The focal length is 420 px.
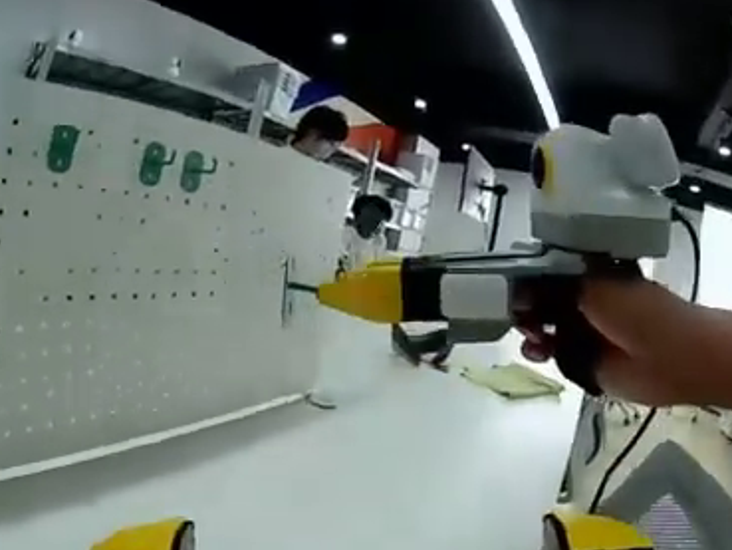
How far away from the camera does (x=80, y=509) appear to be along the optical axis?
0.271m

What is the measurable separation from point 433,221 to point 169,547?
5.927m

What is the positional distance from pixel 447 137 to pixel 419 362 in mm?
5361

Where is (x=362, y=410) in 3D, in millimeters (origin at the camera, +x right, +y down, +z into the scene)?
(-6, 221, 664)

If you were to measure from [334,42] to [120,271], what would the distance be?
3935mm

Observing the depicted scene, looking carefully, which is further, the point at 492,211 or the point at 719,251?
the point at 719,251

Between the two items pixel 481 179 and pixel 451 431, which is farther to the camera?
pixel 481 179

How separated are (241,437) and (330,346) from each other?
53.9 centimetres

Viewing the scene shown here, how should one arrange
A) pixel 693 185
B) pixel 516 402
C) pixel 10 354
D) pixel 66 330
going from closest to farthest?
1. pixel 10 354
2. pixel 66 330
3. pixel 516 402
4. pixel 693 185

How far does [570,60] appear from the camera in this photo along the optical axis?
307.9 centimetres

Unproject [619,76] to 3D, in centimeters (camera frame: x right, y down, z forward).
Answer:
(227.0, -187.3, 299.3)

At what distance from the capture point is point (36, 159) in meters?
0.272

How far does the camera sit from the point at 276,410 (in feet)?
1.964

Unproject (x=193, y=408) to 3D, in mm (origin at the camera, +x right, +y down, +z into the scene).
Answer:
(-218, 163, 477)

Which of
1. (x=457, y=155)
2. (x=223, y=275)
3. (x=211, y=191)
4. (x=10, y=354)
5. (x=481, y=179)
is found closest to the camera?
(x=10, y=354)

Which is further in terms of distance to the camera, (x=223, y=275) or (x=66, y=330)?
(x=223, y=275)

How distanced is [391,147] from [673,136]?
343.6 centimetres

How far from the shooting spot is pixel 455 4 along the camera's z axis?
2737 millimetres

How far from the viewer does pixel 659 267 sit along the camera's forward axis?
4.743 m

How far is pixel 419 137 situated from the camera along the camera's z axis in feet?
17.364

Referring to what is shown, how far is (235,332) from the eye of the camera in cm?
52.0

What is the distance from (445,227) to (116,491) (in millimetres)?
5729

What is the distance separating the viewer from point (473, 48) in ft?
11.100
